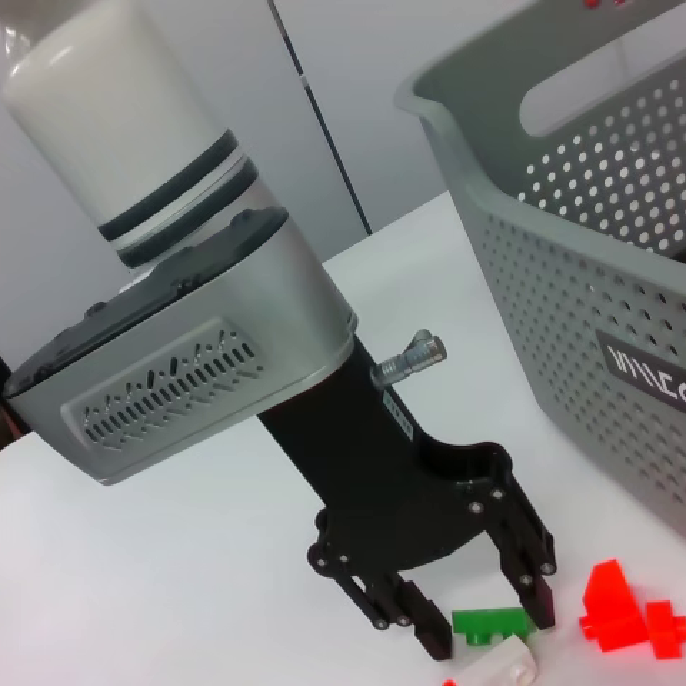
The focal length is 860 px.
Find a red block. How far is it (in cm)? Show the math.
Pixel: (612, 622)
Edges: (588, 614), (634, 598)
Size in the image = √((634 - 588)² + (614 - 598)²) = 49 px
Physical size ≈ 1.9 cm
Depth = focal length · physical size / size in the image = 860 · 1.9 / 49 = 33.3 cm
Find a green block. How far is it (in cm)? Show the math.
Pixel: (479, 625)
Edges: (454, 629), (534, 624)
Size in the image = √((534 - 454)² + (629 - 624)²) = 80 px
Physical size ≈ 3.4 cm
Depth = focal length · physical size / size in the image = 860 · 3.4 / 80 = 36.5 cm
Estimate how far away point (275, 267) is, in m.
0.25
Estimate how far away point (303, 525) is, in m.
0.49
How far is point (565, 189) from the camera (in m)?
0.46
